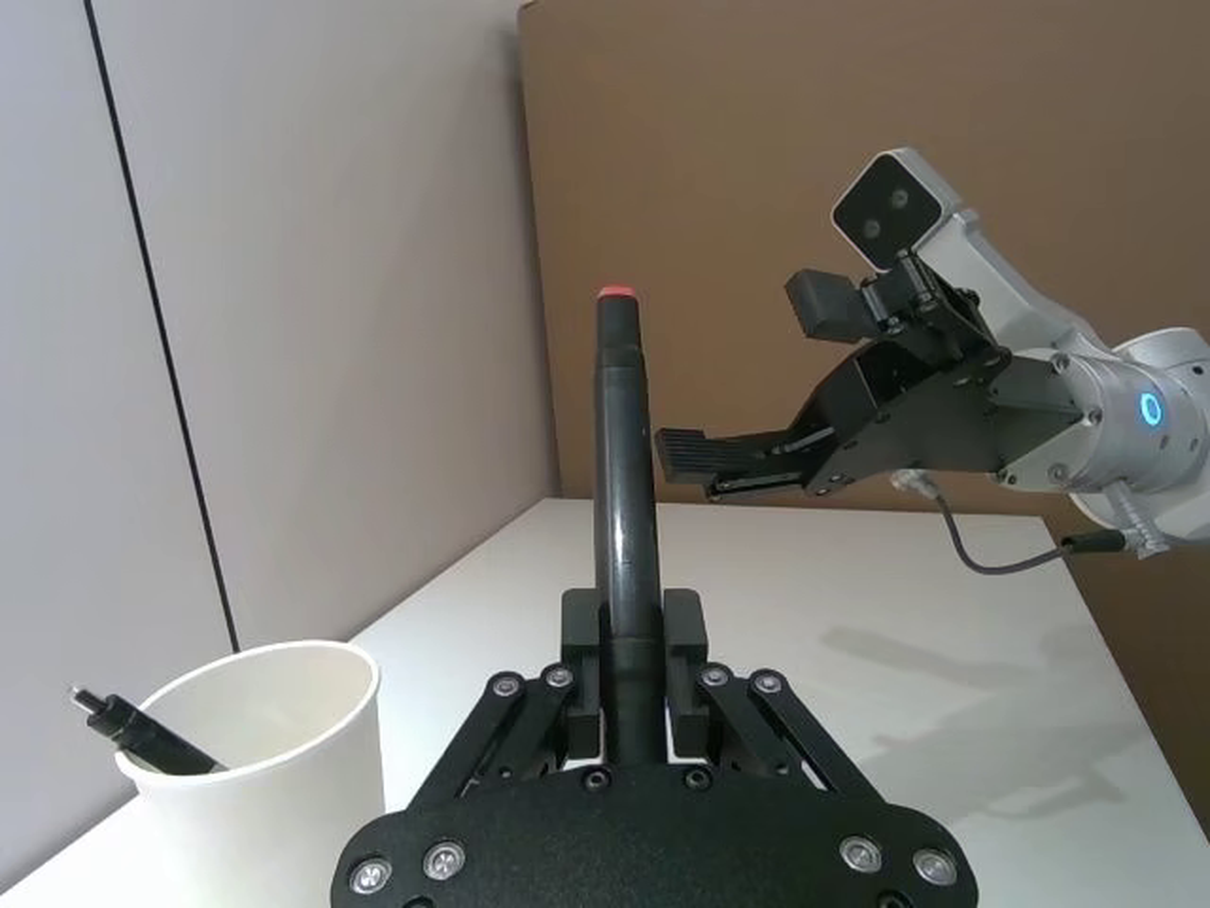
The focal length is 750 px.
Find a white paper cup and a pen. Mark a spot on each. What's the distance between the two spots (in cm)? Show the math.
White paper cup: pixel (254, 833), depth ~ 24.1 cm
Pen: pixel (120, 719), depth ~ 24.4 cm
Difference across the image ~ 5.8 cm
Depth difference = 24.4 - 24.1 = 0.3 cm
Straight-line distance = sqrt(difference across the image**2 + depth difference**2) = sqrt(5.8**2 + 0.3**2) = 5.8 cm
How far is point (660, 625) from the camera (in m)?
0.18
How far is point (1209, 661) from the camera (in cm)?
66.6
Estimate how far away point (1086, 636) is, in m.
0.50
